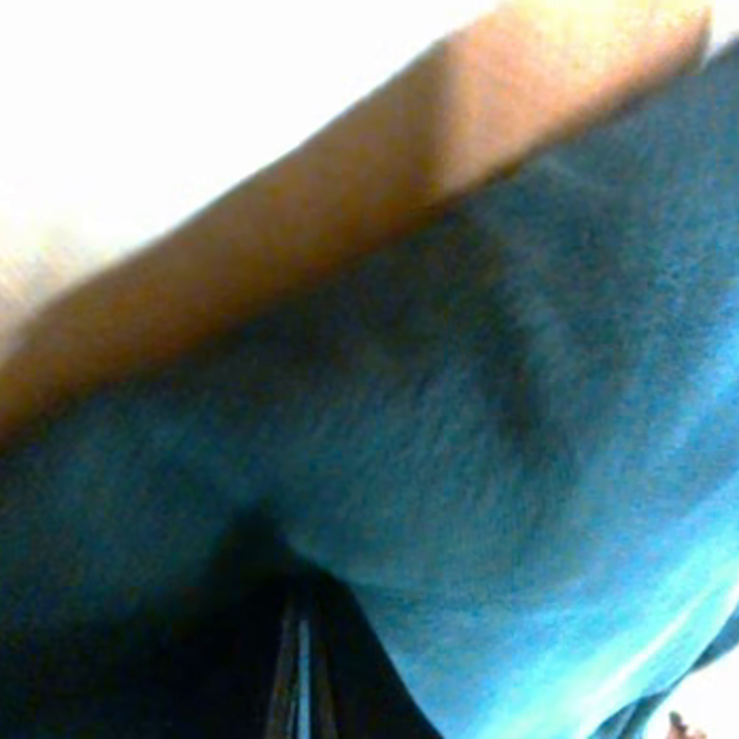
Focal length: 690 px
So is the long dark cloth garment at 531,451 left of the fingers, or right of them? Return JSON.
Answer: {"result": "right"}
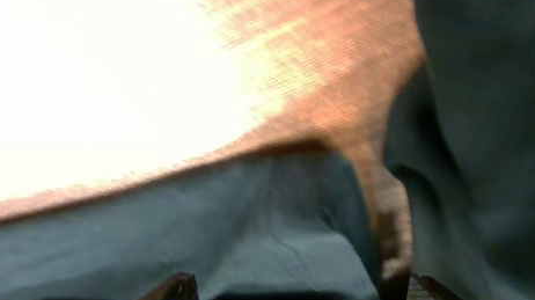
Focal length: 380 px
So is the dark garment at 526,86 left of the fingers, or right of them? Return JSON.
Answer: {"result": "right"}
